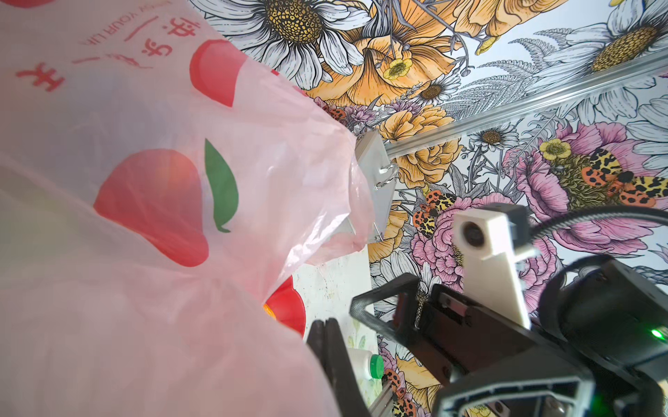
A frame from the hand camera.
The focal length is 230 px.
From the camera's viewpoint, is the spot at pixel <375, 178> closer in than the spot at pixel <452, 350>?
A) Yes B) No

B

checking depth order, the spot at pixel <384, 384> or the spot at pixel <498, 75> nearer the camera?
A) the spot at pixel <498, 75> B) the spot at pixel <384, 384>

A

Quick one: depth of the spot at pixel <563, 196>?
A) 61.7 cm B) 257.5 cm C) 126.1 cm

A

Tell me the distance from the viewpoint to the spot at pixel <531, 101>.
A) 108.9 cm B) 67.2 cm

B

